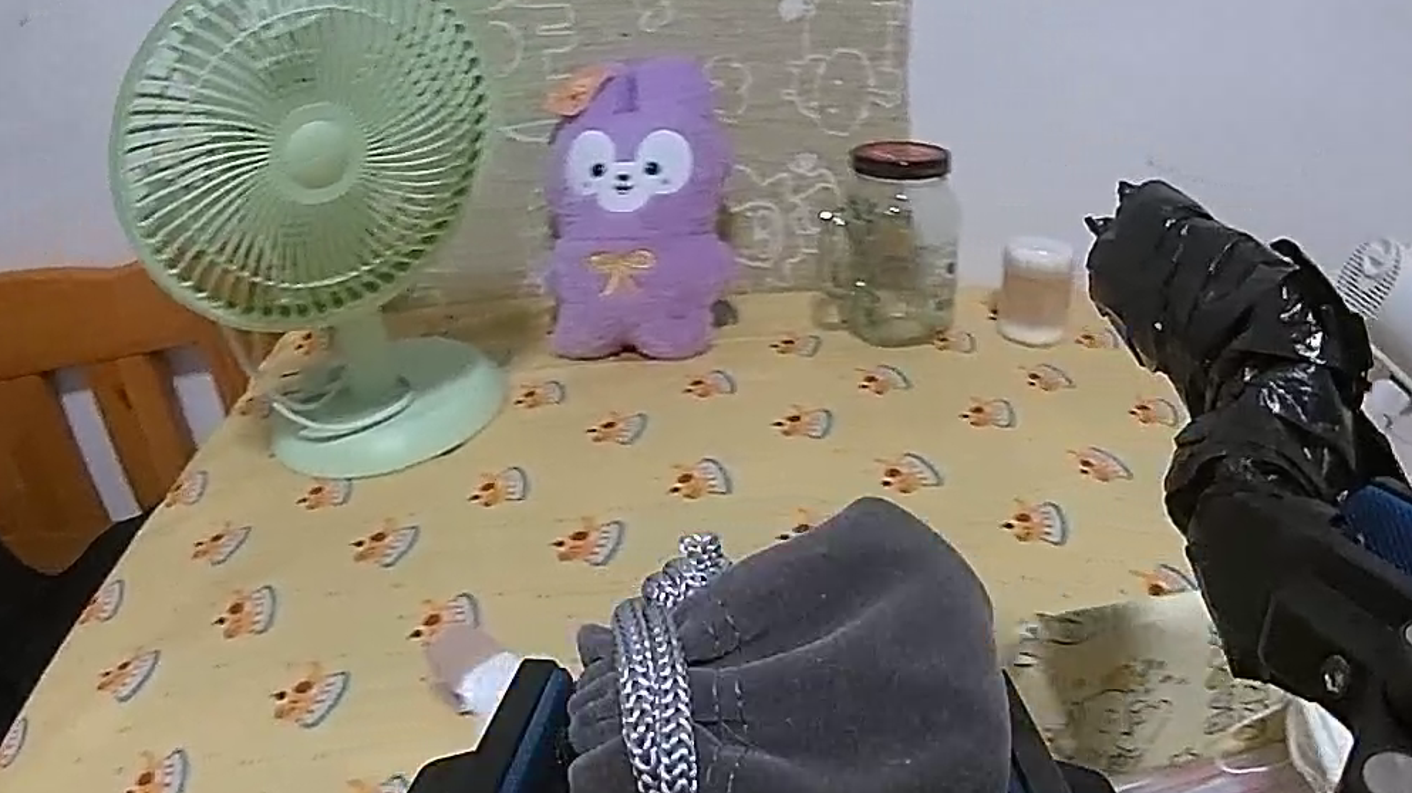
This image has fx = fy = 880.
### Looking at the front of a transparency of this image, is the green desk fan at (x=300, y=118) on the left or right of the grey drawstring pouch at (x=789, y=721)?
left

### Which side of the green desk fan at (x=300, y=118), left or right in the image, would need padding to protect it from a sideways knock against the purple plush toy at (x=640, y=266)?
right

### If y increases upward from the bottom of the image, is the y of the grey drawstring pouch at (x=789, y=721) minus the y of the green desk fan at (x=300, y=118) positive or negative?
negative

### Lit by the same flash from equal distance, which of the purple plush toy at (x=640, y=266) or the grey drawstring pouch at (x=789, y=721) would block less of the light?
the grey drawstring pouch

### If the purple plush toy at (x=640, y=266) were tagged 'small' and the grey drawstring pouch at (x=789, y=721) tagged 'large', would the tags be wrong?
yes

### If the gripper ignored the item closer to the image's top edge, which of the grey drawstring pouch at (x=789, y=721) or the purple plush toy at (x=640, y=266) would it pick?
the grey drawstring pouch

